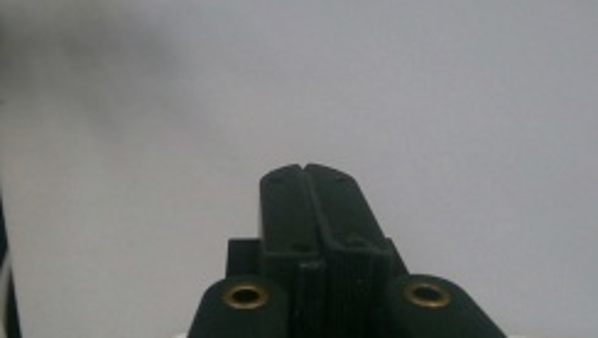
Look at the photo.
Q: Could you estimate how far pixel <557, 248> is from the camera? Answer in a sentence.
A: Its depth is about 27.3 cm.
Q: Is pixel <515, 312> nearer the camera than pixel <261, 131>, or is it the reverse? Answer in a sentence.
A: That's pixel <515, 312>.
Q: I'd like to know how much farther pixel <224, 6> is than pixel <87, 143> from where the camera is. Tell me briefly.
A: by 9.9 cm
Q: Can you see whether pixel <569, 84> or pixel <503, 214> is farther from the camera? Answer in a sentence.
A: Pixel <569, 84> is further away.
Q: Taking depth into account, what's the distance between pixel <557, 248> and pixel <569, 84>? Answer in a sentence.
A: That's roughly 13.3 cm.
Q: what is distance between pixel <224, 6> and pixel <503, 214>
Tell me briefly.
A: approx 24.6 cm
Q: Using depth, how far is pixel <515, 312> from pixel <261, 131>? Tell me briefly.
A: Just about 16.1 cm.
